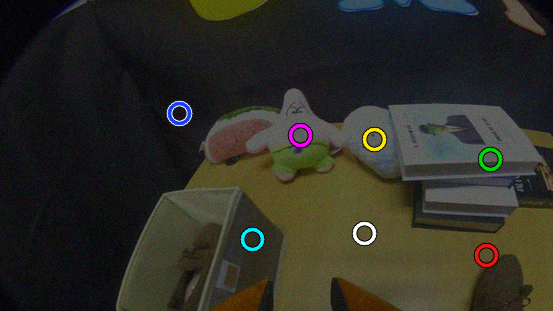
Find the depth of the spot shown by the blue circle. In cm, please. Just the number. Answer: 90.5
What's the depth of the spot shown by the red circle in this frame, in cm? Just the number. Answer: 19.8
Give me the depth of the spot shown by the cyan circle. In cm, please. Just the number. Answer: 29.3
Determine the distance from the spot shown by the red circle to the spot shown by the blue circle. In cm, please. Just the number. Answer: 111.0
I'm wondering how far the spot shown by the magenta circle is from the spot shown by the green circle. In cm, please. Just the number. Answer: 36.1
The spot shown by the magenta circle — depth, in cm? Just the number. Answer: 46.7
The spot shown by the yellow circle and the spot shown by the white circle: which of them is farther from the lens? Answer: spot shown by the yellow circle
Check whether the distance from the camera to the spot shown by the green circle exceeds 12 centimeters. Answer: Yes.
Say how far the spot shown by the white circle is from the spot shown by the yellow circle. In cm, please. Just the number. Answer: 20.3
